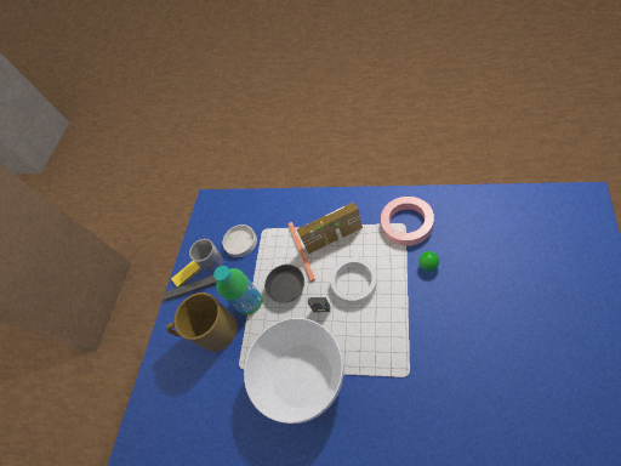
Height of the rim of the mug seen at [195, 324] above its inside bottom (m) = 0.094 meters
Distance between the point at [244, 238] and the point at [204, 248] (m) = 0.096 meters
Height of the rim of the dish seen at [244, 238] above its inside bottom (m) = 0.014 meters
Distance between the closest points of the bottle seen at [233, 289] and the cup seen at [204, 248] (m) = 0.084 meters
